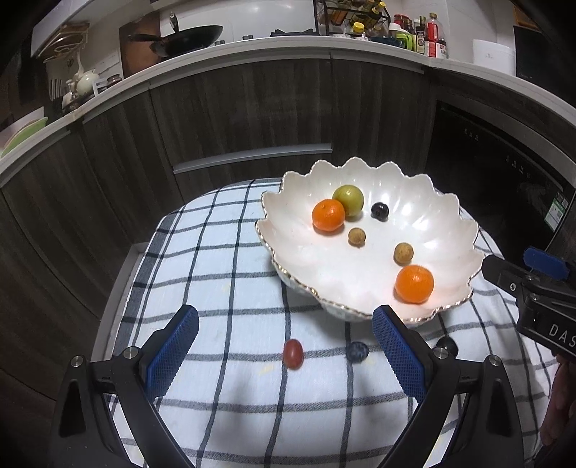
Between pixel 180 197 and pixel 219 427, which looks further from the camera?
pixel 180 197

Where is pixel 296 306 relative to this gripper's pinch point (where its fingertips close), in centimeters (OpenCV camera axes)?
(1.3, 3.1, 10.3)

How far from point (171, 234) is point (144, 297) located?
0.122m

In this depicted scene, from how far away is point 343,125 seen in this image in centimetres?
65.2

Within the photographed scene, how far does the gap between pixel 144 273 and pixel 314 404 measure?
0.271 meters

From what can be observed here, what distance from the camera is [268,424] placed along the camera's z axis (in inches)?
5.72

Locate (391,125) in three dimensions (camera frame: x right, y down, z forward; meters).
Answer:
(0.386, -0.433, 0.647)

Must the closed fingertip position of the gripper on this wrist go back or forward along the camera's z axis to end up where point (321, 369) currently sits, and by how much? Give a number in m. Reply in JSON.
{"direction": "forward", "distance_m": 0.051}

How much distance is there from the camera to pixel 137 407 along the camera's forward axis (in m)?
0.039

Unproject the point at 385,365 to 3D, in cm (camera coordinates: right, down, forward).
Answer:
(9.6, 11.5, 17.5)

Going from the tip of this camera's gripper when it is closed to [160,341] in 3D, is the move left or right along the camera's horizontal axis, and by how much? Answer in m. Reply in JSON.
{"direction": "left", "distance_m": 0.049}

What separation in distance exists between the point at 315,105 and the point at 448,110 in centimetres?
46.1

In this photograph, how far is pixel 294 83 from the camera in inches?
21.43

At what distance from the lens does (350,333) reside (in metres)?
0.205

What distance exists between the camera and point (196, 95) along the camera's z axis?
53.4 centimetres

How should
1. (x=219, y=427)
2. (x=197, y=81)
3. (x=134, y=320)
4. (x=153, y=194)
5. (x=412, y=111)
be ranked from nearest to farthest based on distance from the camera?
(x=219, y=427)
(x=134, y=320)
(x=197, y=81)
(x=412, y=111)
(x=153, y=194)

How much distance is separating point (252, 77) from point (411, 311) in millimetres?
696

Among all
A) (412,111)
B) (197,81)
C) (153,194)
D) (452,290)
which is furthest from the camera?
(153,194)

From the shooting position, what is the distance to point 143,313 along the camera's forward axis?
22.6 cm

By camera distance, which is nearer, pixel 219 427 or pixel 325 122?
pixel 219 427

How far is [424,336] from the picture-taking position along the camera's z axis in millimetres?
187

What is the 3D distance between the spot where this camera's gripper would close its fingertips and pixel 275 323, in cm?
10.2

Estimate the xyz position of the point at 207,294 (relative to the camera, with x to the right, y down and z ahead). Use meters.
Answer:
(-0.092, 0.059, 0.248)

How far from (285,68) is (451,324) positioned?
28.33 inches

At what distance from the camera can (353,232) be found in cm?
27.3

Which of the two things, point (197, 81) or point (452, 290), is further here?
point (197, 81)

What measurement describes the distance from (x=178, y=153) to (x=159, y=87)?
0.256 meters
